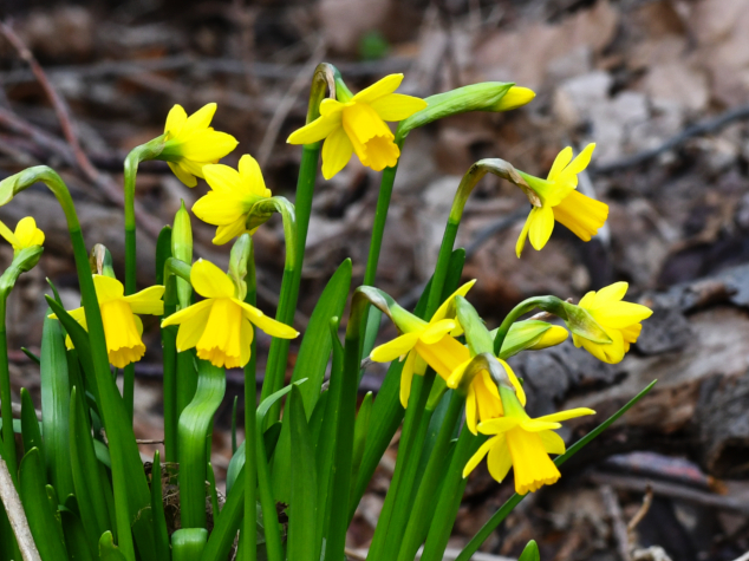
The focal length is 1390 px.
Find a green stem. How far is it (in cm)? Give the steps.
Position in the image: (294, 255)
Opposite edges: (269, 392), (316, 104)
Size in pixels = √((316 − 269)² + (392 − 104)²) = 292 px
Real size ≈ 9.3 cm
Distance from the camera = focal length × real size ÷ size in pixels = 1390 × 9.3 ÷ 292 = 44.3 cm
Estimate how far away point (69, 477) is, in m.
0.490
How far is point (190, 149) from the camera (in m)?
0.448
